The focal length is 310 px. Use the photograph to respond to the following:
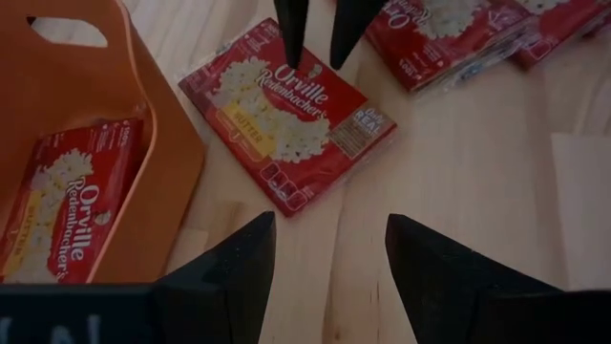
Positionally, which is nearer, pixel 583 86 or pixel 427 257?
pixel 427 257

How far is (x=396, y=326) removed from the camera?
0.180m

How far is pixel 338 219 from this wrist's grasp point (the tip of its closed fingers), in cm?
10.2

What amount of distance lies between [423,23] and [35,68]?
0.305 meters

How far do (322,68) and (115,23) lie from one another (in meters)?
0.141

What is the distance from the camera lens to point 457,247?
3.04 inches

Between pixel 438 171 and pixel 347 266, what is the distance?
0.091 metres

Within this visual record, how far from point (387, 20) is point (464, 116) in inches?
4.05

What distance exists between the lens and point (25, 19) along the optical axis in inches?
7.91

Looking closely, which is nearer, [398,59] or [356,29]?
[356,29]

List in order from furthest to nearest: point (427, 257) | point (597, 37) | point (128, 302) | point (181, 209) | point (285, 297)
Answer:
point (597, 37) > point (181, 209) > point (285, 297) > point (427, 257) > point (128, 302)

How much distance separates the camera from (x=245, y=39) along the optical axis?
27.0 centimetres

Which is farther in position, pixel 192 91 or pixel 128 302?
pixel 192 91

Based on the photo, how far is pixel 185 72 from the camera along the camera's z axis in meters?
0.283

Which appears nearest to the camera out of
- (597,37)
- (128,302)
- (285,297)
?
(128,302)

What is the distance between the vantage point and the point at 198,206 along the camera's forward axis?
8.94 inches

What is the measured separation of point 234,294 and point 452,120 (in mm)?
215

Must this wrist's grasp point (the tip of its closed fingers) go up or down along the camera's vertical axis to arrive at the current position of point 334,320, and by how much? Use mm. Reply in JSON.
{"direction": "down", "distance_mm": 69}

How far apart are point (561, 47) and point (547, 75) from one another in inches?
0.94

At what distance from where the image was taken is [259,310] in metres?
0.083

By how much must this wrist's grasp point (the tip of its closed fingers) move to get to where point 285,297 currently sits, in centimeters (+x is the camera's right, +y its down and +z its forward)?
(-2.4, 5.8, 8.5)

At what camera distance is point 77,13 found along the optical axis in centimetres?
18.0

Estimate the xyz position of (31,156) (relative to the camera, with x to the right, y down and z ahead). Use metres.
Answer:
(-0.227, -0.016, 0.252)

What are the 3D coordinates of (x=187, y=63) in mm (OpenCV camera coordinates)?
(-112, -104, 287)

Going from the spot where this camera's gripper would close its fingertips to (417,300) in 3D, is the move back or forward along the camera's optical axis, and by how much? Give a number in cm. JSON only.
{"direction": "back", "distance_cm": 2.7}

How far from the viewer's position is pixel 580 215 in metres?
0.190

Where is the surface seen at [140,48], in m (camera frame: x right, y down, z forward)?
(-0.087, -0.066, 0.159)
